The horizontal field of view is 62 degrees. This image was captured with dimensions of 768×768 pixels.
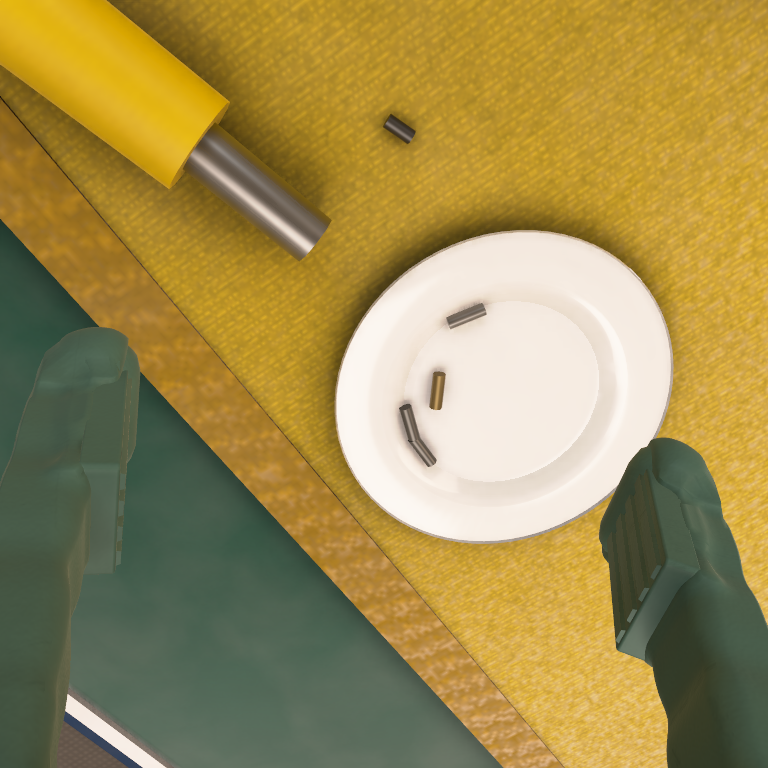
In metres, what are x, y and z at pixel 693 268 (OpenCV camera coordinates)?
(0.133, -0.050, 0.274)

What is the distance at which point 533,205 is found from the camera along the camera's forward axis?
0.255 meters

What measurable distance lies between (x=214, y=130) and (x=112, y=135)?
32mm

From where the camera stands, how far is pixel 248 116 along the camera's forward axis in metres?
0.231

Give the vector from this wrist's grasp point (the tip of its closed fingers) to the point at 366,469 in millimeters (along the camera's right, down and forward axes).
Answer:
(-8, 26, 149)

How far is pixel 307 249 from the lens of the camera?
0.738 feet

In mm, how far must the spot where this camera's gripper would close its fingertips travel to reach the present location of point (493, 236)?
138

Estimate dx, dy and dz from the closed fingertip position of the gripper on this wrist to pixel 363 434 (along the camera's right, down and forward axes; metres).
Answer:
(-0.010, 0.010, 0.142)

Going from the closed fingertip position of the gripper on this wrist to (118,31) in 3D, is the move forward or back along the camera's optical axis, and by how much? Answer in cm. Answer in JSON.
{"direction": "forward", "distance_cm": 5.6}

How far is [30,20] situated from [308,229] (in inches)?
3.89

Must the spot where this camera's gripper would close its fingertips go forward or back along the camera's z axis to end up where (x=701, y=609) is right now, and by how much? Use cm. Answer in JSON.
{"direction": "back", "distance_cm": 3.9}

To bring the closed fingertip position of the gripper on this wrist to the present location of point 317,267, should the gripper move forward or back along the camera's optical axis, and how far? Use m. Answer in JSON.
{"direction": "forward", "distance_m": 0.121}

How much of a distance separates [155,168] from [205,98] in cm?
2.8

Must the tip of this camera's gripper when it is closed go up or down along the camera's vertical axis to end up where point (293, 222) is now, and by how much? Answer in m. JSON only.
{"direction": "up", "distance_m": 0.068}

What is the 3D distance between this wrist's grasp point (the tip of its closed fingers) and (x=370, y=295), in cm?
13.8

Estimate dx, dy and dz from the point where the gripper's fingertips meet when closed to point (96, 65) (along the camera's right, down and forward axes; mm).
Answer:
(-86, -107, 54)

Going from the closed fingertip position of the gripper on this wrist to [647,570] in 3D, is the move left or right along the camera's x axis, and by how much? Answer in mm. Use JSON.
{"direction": "right", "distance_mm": 45}

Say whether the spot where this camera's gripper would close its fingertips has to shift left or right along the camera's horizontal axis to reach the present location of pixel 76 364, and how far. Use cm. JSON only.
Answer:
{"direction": "left", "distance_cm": 5.4}

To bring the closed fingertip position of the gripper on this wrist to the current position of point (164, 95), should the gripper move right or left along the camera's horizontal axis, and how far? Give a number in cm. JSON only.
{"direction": "left", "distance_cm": 6.8}

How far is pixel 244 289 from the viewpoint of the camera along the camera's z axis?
0.257 meters
